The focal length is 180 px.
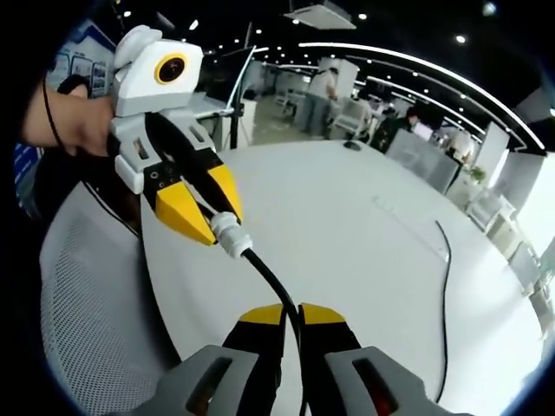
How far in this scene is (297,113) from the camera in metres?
3.490

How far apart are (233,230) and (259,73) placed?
18.466 feet

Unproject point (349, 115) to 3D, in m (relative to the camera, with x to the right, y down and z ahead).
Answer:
(1.039, -1.622, 2.529)

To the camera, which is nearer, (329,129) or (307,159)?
(307,159)

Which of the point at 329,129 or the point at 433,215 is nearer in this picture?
the point at 433,215

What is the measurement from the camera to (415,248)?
37.8 cm

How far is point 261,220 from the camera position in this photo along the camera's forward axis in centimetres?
36.5

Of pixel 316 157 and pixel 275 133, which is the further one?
pixel 275 133

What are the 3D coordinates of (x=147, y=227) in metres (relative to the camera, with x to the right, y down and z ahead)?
(-0.276, 0.023, 0.292)

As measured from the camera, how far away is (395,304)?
0.840 feet

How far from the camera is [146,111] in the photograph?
10.0 cm

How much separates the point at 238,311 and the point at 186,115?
0.800 feet

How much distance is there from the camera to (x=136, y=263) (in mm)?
237

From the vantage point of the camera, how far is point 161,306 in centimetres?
19.5

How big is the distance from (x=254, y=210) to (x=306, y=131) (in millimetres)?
3572

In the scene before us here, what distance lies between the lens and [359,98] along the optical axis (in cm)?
246.1

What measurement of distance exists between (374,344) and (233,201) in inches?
10.77
